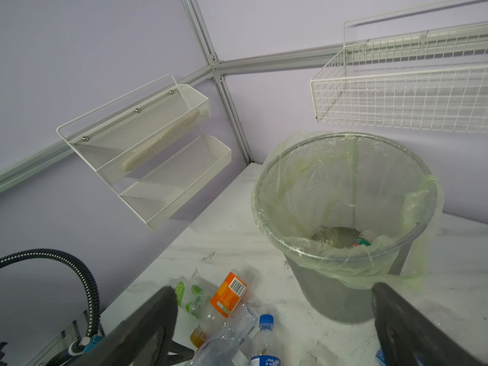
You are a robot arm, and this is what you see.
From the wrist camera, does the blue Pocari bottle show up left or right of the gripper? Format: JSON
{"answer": "left"}
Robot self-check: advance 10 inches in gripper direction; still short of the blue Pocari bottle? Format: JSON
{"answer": false}
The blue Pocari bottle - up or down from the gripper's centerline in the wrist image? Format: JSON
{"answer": "down"}
